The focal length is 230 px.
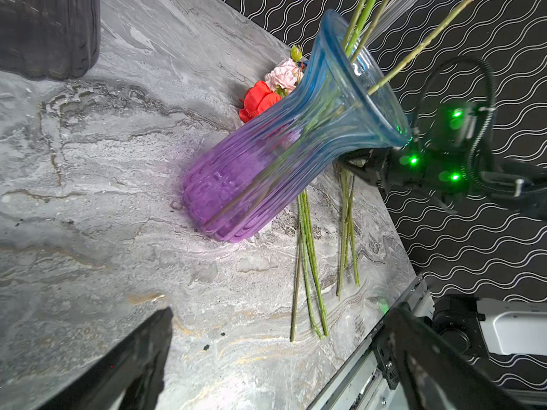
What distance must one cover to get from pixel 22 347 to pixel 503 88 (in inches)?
35.77

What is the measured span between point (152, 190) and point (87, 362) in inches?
5.63

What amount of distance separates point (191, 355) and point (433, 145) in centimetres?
40.0

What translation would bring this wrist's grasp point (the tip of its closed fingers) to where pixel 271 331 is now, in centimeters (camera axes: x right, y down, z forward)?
(-0.6, 9.5, 18.4)

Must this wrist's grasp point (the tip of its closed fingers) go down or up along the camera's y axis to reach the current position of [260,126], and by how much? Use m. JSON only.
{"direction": "up", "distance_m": 0.106}

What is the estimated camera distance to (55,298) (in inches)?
7.01

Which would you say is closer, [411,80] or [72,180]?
[72,180]

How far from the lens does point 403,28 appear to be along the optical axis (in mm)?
695

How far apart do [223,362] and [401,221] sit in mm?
669

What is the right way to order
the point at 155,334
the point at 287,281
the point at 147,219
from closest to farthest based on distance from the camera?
the point at 155,334 → the point at 147,219 → the point at 287,281

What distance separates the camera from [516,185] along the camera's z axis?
0.268 m

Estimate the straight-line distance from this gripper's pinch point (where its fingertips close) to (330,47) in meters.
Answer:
0.133

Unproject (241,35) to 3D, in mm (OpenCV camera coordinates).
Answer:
(-72, -361, 506)

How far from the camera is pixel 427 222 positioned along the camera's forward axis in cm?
66.4

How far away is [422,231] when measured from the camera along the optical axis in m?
0.672

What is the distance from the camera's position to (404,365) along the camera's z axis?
0.089 m

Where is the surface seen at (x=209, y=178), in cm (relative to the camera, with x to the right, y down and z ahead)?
(-6.2, -2.5, 22.6)

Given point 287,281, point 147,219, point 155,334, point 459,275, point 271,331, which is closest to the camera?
point 155,334

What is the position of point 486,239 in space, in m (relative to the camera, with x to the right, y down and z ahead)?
(0.547, 0.082, 0.568)

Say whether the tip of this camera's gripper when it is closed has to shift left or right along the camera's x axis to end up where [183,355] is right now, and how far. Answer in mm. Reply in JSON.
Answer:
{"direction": "left", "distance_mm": 85}

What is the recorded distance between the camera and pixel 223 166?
0.214 metres

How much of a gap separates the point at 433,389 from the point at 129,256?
0.232m

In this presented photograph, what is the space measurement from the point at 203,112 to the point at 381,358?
463 mm

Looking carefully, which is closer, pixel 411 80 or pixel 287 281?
pixel 287 281

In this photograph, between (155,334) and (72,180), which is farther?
(72,180)

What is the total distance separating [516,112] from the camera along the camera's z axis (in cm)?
52.2

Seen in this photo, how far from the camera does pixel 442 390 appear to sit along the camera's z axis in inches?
2.79
